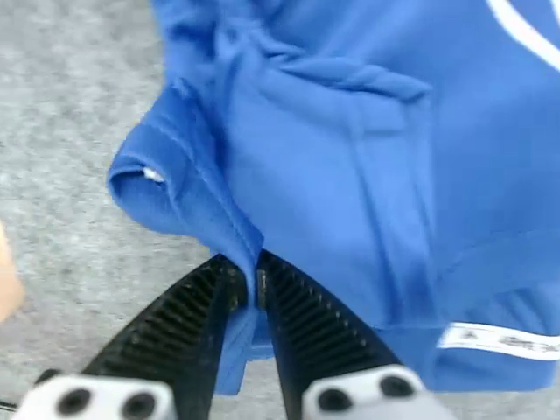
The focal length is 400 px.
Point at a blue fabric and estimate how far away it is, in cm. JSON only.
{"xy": [350, 174], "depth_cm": 14.6}
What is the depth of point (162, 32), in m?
0.130
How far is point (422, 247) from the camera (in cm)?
15.7
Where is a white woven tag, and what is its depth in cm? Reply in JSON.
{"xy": [499, 341], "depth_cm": 17.0}
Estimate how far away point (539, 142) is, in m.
0.140
